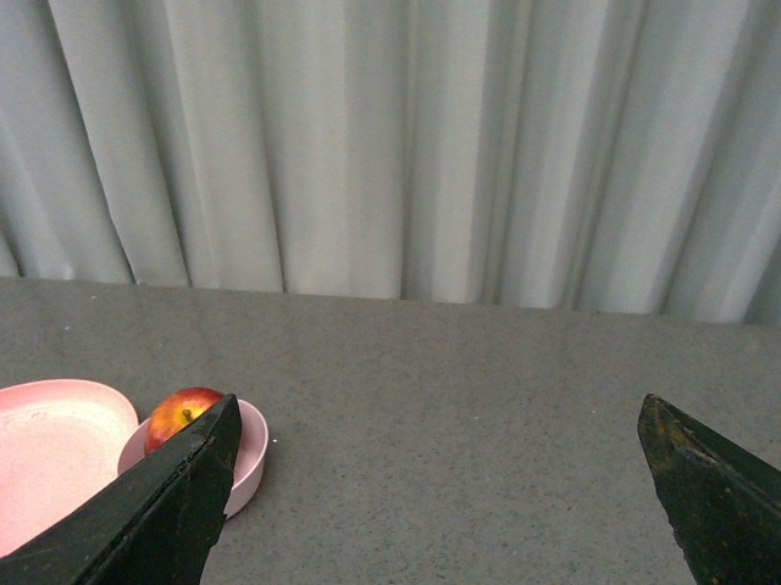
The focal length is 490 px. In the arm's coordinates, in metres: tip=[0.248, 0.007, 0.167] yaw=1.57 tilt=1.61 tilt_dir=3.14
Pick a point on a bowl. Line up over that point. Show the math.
Bowl: pixel (248, 472)
Going straight down, the gripper lands: below the picture
Gap right in the picture ≈ -0.125 m
Gap up in the picture ≈ 0.196 m
Picture right, in the arm's axes = (cos(yaw), sin(yaw)) = (cos(1.57), sin(1.57)) = (0.001, 1.000)
Picture up, in the arm's axes = (-sin(yaw), cos(yaw)) = (-1.000, 0.001)
Move = gap right · picture right + gap up · picture up = -0.125 · (0.001, 1.000) + 0.196 · (-1.000, 0.001) = (-0.196, -0.125) m
New position = tip + move = (0.248, 0.007) + (-0.196, -0.125) = (0.052, -0.118) m
Distance to move = √((-0.196)² + (-0.125)²) = 0.232 m
Lined up already (within 0.02 m)? 0.232 ≥ 0.02, so no
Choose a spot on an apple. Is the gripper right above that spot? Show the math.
Apple: pixel (186, 405)
Going straight down, the gripper lands: below the picture
Gap right in the picture ≈ -0.172 m
Gap up in the picture ≈ 0.217 m
Picture right, in the arm's axes = (cos(yaw), sin(yaw)) = (cos(1.57), sin(1.57)) = (0.001, 1.000)
Picture up, in the arm's axes = (-sin(yaw), cos(yaw)) = (-1.000, 0.001)
Move = gap right · picture right + gap up · picture up = -0.172 · (0.001, 1.000) + 0.217 · (-1.000, 0.001) = (-0.217, -0.172) m
New position = tip + move = (0.248, 0.007) + (-0.217, -0.172) = (0.031, -0.165) m
Distance to move = √((-0.217)² + (-0.172)²) = 0.277 m
Lined up (within 0.02 m)? 0.277 ≥ 0.02, so no
